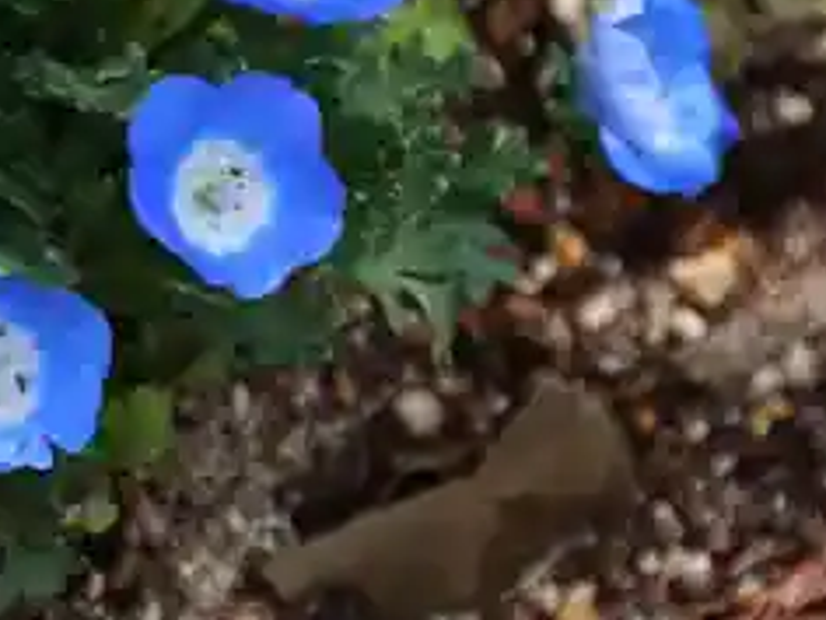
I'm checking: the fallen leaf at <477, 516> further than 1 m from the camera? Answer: Nope.
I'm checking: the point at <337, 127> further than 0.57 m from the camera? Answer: Nope.
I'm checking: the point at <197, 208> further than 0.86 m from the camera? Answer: Nope.
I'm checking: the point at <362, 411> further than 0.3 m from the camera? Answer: Yep.
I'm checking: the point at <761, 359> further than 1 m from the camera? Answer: Nope.
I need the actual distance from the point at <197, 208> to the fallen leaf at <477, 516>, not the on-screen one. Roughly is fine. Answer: 10 cm.
